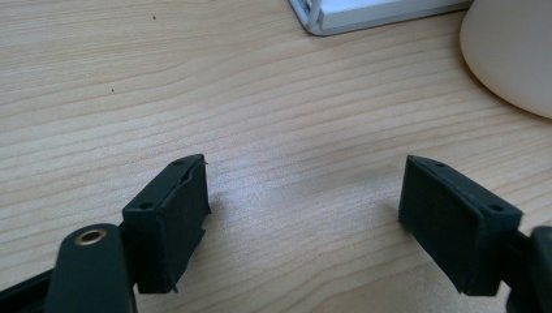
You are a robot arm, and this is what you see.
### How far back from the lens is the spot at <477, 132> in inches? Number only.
4.9

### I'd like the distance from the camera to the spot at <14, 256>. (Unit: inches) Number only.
3.8

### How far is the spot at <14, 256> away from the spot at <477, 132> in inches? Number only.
7.3

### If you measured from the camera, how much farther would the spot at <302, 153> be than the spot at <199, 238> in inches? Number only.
1.1

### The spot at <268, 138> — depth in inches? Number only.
4.8

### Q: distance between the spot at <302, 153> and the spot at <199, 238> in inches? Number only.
2.1

